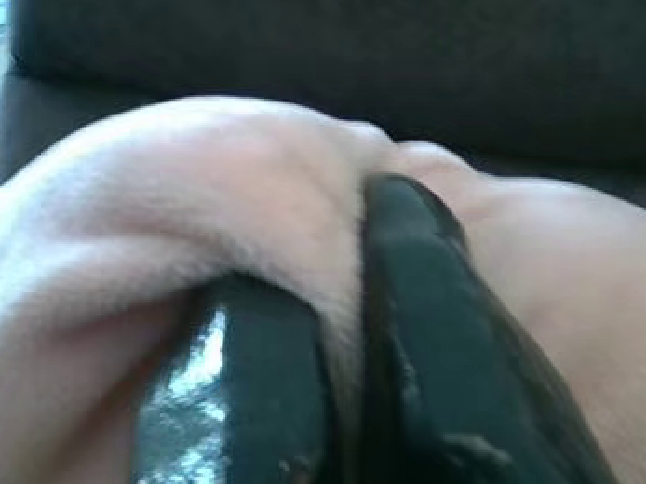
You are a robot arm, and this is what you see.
how far is the spot at (19, 2) from the spot at (592, 406) in real life

~0.732 m

Range to the spot at (592, 406)?

~0.079 m

depth check: the spot at (457, 209) vs the spot at (471, 10), which is farther

the spot at (471, 10)

what depth is the spot at (540, 19) at

~0.519 m

